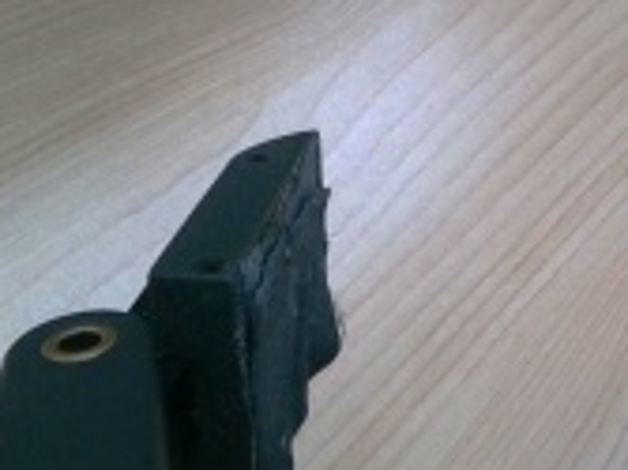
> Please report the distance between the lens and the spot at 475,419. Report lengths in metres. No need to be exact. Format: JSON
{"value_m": 0.18}
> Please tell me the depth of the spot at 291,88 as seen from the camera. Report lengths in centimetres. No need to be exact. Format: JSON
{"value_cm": 21}
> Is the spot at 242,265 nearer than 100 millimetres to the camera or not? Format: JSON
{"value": true}
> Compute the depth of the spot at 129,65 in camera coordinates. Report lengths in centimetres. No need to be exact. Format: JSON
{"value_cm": 20}
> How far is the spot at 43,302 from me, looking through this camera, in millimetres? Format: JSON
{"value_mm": 175}
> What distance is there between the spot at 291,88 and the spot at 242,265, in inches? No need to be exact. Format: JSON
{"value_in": 5}
